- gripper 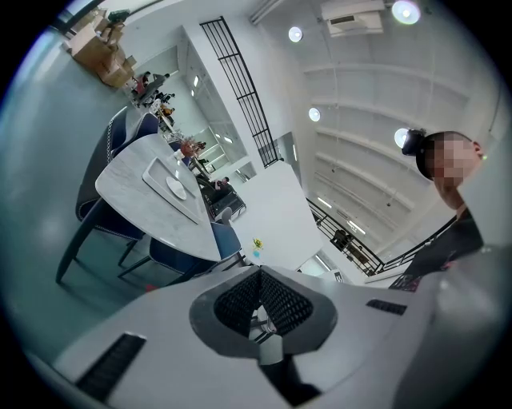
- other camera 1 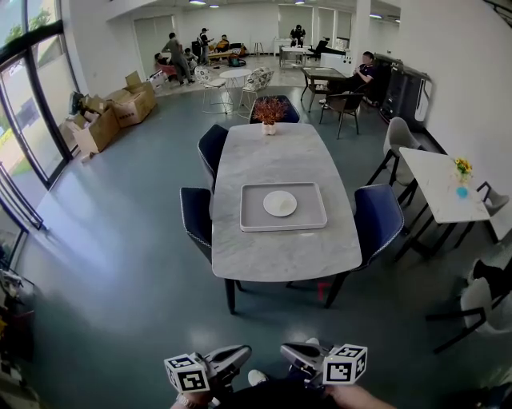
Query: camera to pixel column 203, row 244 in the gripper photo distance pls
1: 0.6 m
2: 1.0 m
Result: 1
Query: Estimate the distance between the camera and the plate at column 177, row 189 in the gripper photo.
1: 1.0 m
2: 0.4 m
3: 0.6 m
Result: 3
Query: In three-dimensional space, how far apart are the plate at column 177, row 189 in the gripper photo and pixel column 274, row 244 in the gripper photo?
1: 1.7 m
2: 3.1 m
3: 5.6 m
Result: 2
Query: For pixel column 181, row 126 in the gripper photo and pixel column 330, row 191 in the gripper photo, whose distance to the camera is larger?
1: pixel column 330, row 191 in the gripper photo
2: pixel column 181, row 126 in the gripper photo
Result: 1
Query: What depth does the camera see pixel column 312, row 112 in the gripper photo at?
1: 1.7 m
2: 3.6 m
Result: 2
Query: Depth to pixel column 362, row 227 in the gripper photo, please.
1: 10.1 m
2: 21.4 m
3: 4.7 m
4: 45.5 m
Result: 3
